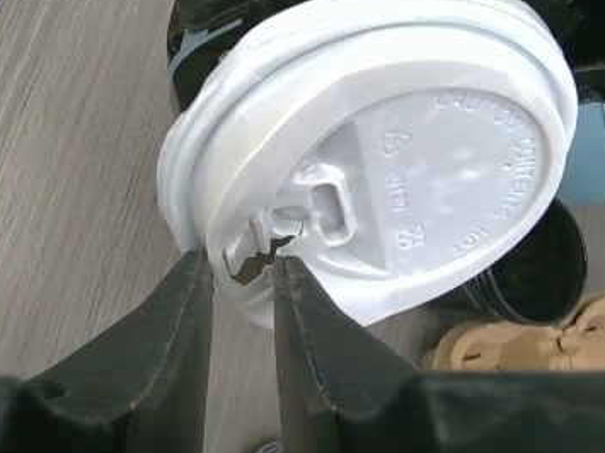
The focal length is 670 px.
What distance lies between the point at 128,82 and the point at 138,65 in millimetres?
14

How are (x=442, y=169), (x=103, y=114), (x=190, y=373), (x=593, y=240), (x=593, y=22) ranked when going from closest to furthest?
(x=190, y=373), (x=442, y=169), (x=593, y=22), (x=103, y=114), (x=593, y=240)

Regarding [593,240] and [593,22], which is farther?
[593,240]

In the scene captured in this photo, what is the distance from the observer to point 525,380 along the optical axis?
1.42 inches

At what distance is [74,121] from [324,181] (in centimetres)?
32.9

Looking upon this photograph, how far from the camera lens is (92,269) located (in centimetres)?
41.4

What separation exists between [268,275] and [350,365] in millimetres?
57

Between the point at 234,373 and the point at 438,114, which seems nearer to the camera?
the point at 438,114

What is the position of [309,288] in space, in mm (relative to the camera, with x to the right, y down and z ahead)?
(1, 11, 120)

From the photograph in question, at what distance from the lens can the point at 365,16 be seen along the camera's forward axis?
0.116 meters

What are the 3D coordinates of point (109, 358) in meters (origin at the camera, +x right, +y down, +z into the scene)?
(-0.025, 0.017, 0.086)

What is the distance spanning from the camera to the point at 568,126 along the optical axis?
14.5 centimetres

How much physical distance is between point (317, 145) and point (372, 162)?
15 mm

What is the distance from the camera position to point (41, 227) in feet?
1.317

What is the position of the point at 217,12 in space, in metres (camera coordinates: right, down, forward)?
(-0.021, -0.051, 0.157)

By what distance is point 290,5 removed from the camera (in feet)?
0.504

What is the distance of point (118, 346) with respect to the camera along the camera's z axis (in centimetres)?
9.0

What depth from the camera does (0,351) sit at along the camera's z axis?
1.259 feet

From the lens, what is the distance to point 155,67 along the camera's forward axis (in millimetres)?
447

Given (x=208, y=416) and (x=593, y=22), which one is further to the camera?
(x=208, y=416)

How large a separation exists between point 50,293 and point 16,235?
41mm

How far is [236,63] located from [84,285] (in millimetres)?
323

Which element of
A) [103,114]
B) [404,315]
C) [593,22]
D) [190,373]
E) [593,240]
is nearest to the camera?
[190,373]
